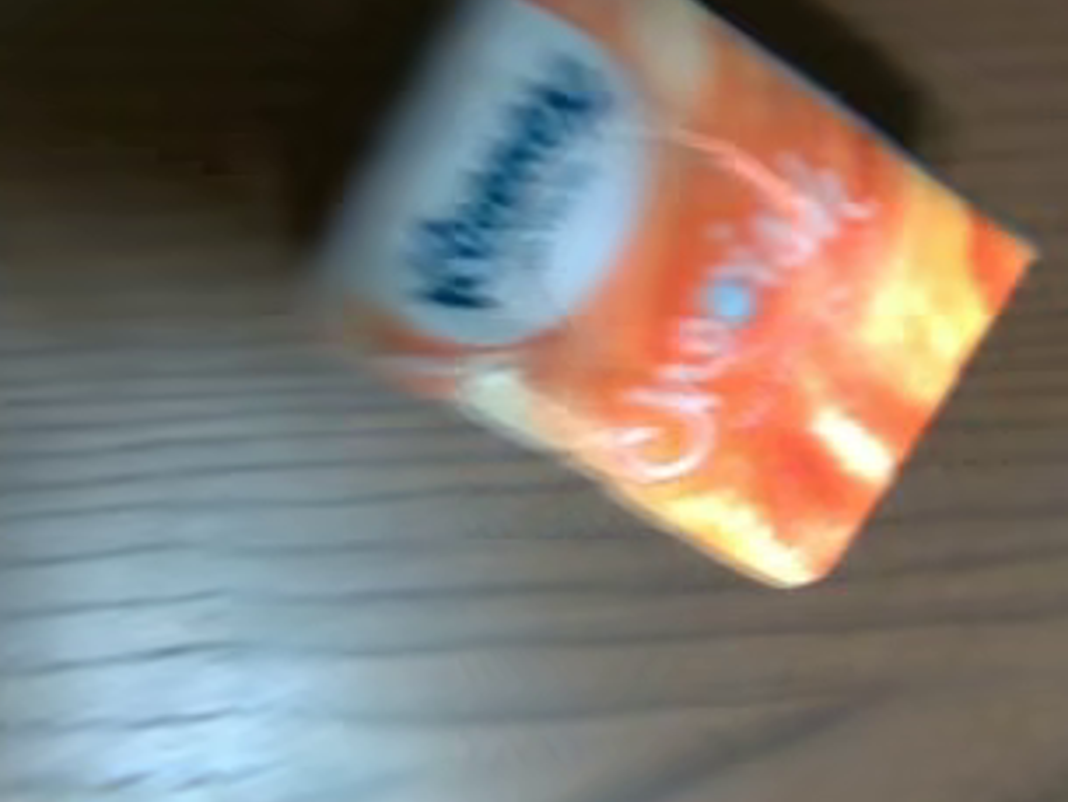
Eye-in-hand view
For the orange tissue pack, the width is 0.05 m.
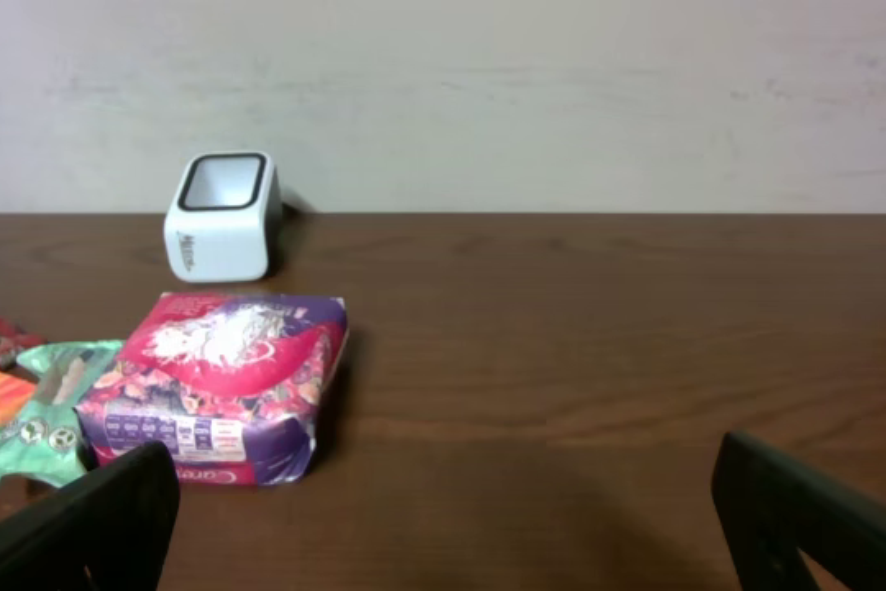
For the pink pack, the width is 0.12 m.
